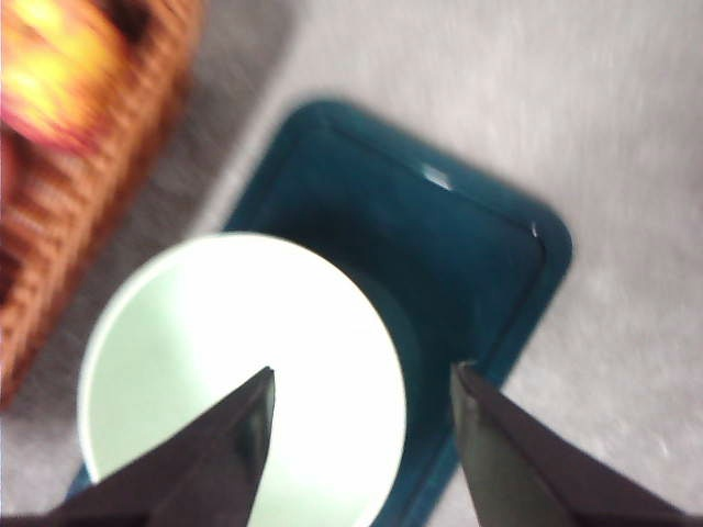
Looking at this photo, what's the depth of the spot at pixel (347, 371)?
(a) 115 mm (b) 468 mm (c) 232 mm
(c)
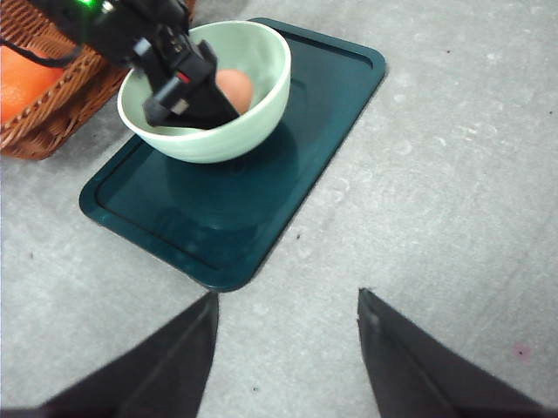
Looking at this photo, what's the depth of the spot at pixel (286, 354)?
(a) 489 mm (b) 130 mm (c) 948 mm (d) 252 mm
(d)
